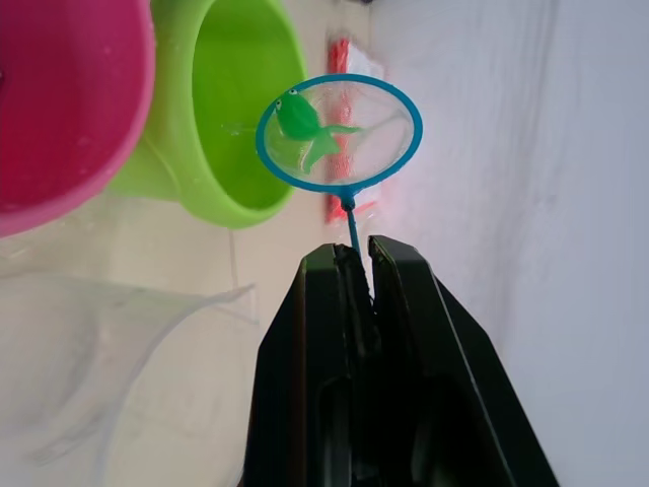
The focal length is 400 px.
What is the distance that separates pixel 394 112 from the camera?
0.180 meters

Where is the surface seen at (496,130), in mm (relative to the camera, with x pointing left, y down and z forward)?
(-269, -172, 619)

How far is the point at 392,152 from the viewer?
0.175 m

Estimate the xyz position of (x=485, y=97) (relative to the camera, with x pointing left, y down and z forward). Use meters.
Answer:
(-0.249, -0.221, 0.613)

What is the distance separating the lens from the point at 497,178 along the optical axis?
2.089 feet

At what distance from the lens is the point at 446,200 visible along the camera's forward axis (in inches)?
26.71

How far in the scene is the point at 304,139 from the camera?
0.177 metres

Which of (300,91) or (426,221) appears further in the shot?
(426,221)

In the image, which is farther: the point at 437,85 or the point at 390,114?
the point at 437,85

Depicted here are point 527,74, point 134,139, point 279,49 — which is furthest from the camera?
point 527,74

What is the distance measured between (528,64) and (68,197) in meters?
0.644

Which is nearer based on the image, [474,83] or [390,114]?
[390,114]

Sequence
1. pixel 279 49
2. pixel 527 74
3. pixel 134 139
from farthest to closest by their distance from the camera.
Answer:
pixel 527 74, pixel 279 49, pixel 134 139

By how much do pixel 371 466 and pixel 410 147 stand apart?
0.444 ft

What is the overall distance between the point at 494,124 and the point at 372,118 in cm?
51.7

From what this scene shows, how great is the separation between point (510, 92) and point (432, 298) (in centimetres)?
63.7

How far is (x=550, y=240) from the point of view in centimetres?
62.8

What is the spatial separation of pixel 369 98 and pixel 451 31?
19.93 inches

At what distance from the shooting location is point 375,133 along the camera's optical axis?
0.581 ft

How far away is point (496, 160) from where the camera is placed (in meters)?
0.631

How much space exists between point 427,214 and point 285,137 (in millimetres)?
557

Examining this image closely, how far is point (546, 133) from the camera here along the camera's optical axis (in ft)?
1.944

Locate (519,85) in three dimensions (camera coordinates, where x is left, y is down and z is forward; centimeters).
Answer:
(-29.2, -23.1, 59.0)
